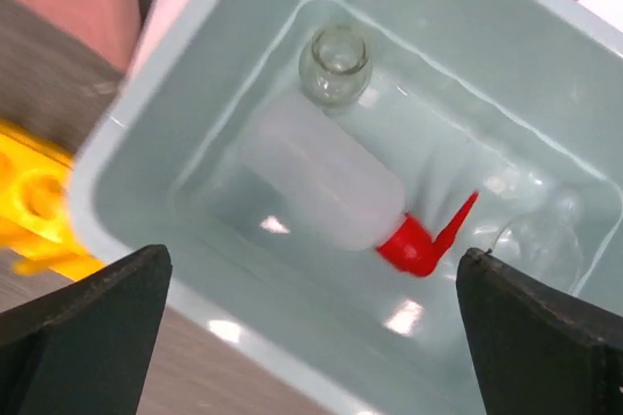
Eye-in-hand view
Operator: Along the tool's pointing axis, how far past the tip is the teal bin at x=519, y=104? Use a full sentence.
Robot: The teal bin at x=519, y=104 lies ahead of the gripper tips, along the gripper axis, by 0.163 m.
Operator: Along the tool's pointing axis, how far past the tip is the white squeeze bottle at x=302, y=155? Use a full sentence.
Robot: The white squeeze bottle at x=302, y=155 lies ahead of the gripper tips, along the gripper axis, by 0.137 m.
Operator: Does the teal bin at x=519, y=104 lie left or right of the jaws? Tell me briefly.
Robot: The teal bin at x=519, y=104 lies to the gripper's right.
